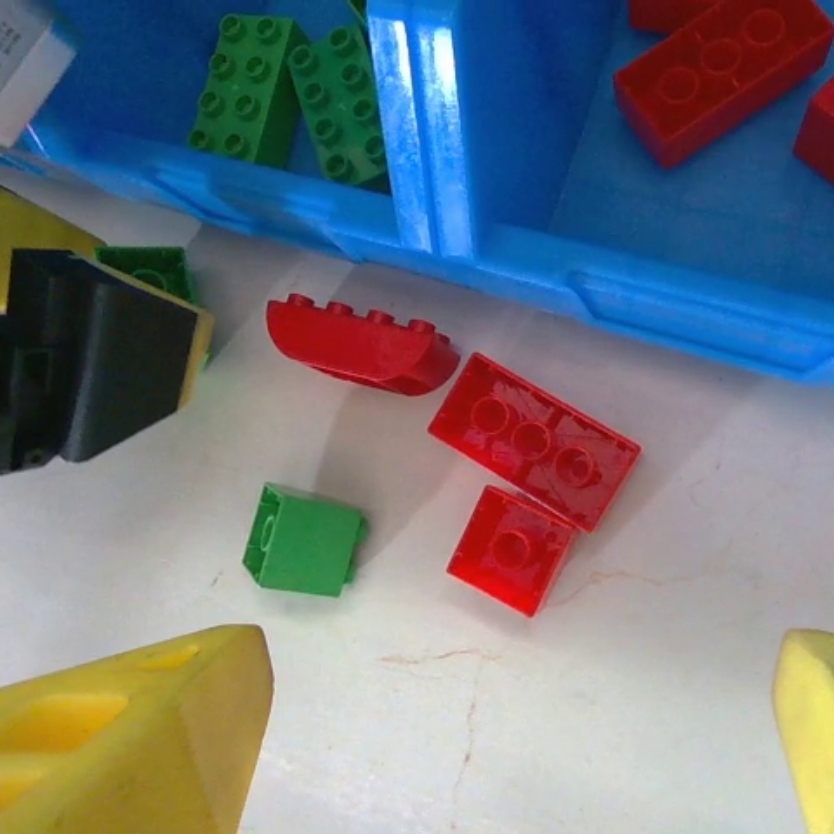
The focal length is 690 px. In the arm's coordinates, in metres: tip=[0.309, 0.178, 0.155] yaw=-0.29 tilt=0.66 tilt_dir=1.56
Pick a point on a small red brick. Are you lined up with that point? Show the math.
Small red brick: pixel (511, 549)
Going straight down, the gripper lands at: (608, 585)
Offset right in the image: about -0.028 m
Offset up in the image: about 0.011 m
Image right, in the arm's axes = (cos(yaw), sin(yaw)) = (cos(-0.29), sin(-0.29)) = (0.958, -0.286)
Image up, in the arm's axes = (-sin(yaw), cos(yaw)) = (0.286, 0.958)
Move = offset right * image right + offset up * image up = -0.028 * (0.958, -0.286) + 0.011 * (0.286, 0.958) = (-0.024, 0.019) m
Goal = tip + move = (0.309, 0.178) + (-0.024, 0.019) = (0.285, 0.197) m
Length of the move = sqrt((-0.024)^2 + 0.019^2) = 0.031 m
Lined up (within 0.02 m)? 0.031 >= 0.02, so no
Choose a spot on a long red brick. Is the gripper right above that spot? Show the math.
Long red brick: pixel (532, 438)
Going straight down, the gripper lands at: (608, 585)
Offset right in the image: about -0.021 m
Offset up in the image: about 0.047 m
Image right, in the arm's axes = (cos(yaw), sin(yaw)) = (cos(-0.29), sin(-0.29)) = (0.958, -0.286)
Image up, in the arm's axes = (-sin(yaw), cos(yaw)) = (0.286, 0.958)
Move = offset right * image right + offset up * image up = -0.021 * (0.958, -0.286) + 0.047 * (0.286, 0.958) = (-0.007, 0.051) m
Goal = tip + move = (0.309, 0.178) + (-0.007, 0.051) = (0.302, 0.229) m
Length of the move = sqrt((-0.007)^2 + 0.051^2) = 0.051 m
Lined up (within 0.02 m)? 0.051 >= 0.02, so no
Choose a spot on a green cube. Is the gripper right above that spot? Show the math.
Green cube: pixel (306, 539)
Going straight down, the gripper lands at: (608, 585)
Offset right in the image: about -0.099 m
Offset up in the image: about 0.014 m
Image right, in the arm's axes = (cos(yaw), sin(yaw)) = (cos(-0.29), sin(-0.29)) = (0.958, -0.286)
Image up, in the arm's axes = (-sin(yaw), cos(yaw)) = (0.286, 0.958)
Move = offset right * image right + offset up * image up = -0.099 * (0.958, -0.286) + 0.014 * (0.286, 0.958) = (-0.091, 0.042) m
Goal = tip + move = (0.309, 0.178) + (-0.091, 0.042) = (0.218, 0.220) m
Length of the move = sqrt((-0.091)^2 + 0.042^2) = 0.100 m
Lined up (within 0.02 m)? 0.100 >= 0.02, so no
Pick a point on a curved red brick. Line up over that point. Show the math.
Curved red brick: pixel (358, 341)
Going straight down, the gripper lands at: (608, 585)
Offset right in the image: about -0.079 m
Offset up in the image: about 0.080 m
Image right, in the arm's axes = (cos(yaw), sin(yaw)) = (cos(-0.29), sin(-0.29)) = (0.958, -0.286)
Image up, in the arm's axes = (-sin(yaw), cos(yaw)) = (0.286, 0.958)
Move = offset right * image right + offset up * image up = -0.079 * (0.958, -0.286) + 0.080 * (0.286, 0.958) = (-0.053, 0.099) m
Goal = tip + move = (0.309, 0.178) + (-0.053, 0.099) = (0.256, 0.277) m
Length of the move = sqrt((-0.053)^2 + 0.099^2) = 0.112 m
Lined up already (within 0.02 m)? 0.112 >= 0.02, so no
